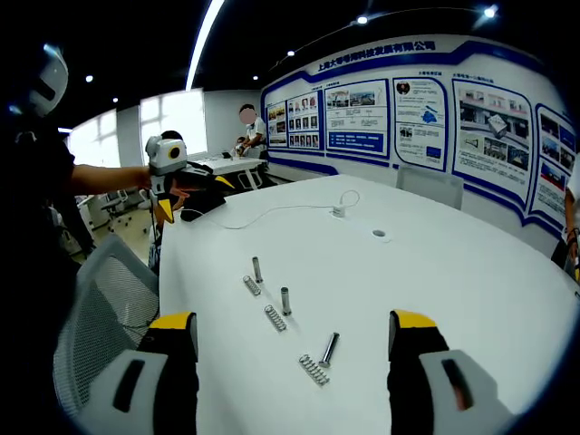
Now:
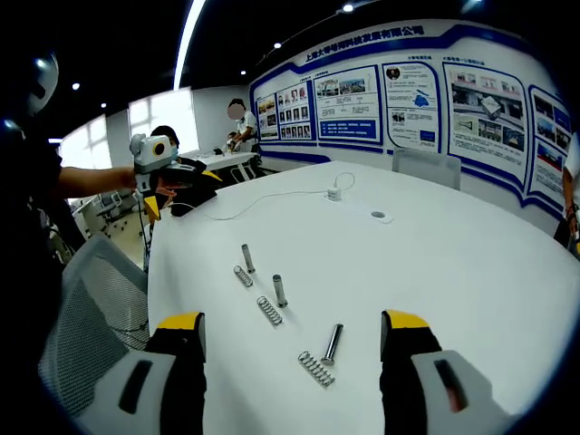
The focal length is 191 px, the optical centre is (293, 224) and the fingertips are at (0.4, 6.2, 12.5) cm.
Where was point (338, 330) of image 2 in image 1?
[335, 338]
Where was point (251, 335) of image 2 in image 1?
[257, 339]
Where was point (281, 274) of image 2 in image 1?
[288, 286]
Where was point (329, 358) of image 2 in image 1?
[325, 361]
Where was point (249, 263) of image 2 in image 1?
[258, 274]
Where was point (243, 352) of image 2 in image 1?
[250, 354]
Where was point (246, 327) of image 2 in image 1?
[254, 332]
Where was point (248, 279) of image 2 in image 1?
[257, 288]
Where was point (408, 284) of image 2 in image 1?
[402, 299]
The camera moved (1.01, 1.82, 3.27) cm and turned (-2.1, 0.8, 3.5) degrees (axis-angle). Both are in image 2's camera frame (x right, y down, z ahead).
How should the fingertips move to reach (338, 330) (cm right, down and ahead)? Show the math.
In image 1: (335, 338)
Lens distortion: too large to triangulate
Estimated depth ~ 21.4 cm
Right of the camera ~ 5.9 cm
Down from the camera ~ 13.7 cm
Offset = (right, down, depth) - fingertips = (5.9, 13.7, 21.4) - (0.4, 6.2, 12.5) = (5.5, 7.5, 8.9) cm
If I closed now, would that point be between the fingertips? no
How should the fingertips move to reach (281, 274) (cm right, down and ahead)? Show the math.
In image 1: (288, 286)
Lens distortion: small
With the camera's turn undone = (288, 286) rotated by (2.1, -0.8, -3.5) degrees = (289, 279)
Parallax in x = 289 - 281 = 8 px, too small to triangulate
Estimated depth ~ 33.5 cm
Right of the camera ~ -2.2 cm
Down from the camera ~ 9.0 cm
Offset = (right, down, depth) - fingertips = (-2.2, 9.0, 33.5) - (0.4, 6.2, 12.5) = (-2.6, 2.8, 21.0) cm
If I closed now, would that point be between the fingertips? no
